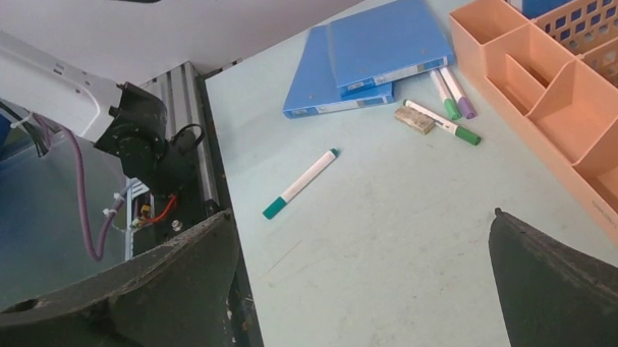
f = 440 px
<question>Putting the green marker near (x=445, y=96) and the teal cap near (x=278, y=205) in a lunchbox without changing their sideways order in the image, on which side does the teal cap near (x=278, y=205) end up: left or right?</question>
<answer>Left</answer>
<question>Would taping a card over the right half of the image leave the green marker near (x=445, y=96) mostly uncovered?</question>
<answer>No</answer>
